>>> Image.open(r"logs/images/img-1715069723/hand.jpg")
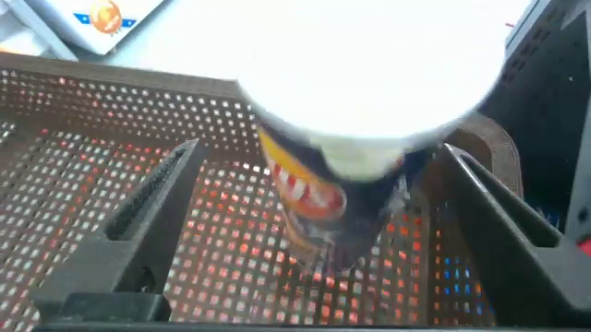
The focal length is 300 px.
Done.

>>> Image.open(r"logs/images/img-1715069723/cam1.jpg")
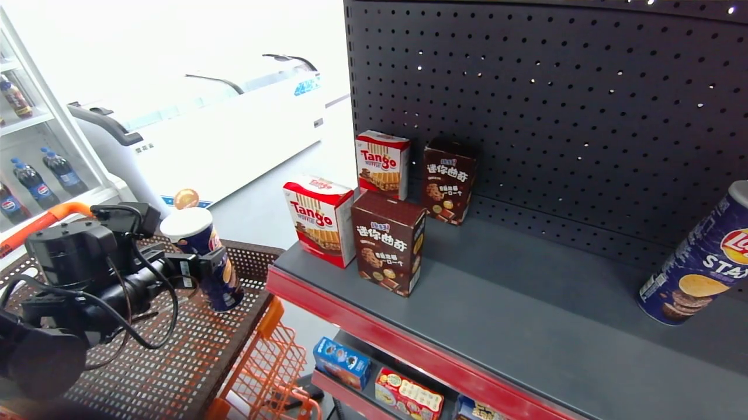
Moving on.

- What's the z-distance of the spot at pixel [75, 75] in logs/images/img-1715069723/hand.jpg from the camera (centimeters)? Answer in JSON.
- {"value_cm": 27.7}
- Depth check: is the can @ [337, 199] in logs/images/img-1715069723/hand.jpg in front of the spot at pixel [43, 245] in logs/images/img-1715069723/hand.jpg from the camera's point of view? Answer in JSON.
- {"value": true}
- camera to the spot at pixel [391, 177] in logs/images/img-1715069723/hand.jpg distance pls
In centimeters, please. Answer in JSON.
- {"value_cm": 8.8}
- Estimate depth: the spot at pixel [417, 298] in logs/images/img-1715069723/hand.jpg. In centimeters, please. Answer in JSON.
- {"value_cm": 24.1}
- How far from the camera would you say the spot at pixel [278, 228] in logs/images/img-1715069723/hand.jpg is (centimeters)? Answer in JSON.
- {"value_cm": 27.5}
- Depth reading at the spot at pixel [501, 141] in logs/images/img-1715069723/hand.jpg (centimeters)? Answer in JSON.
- {"value_cm": 21.2}
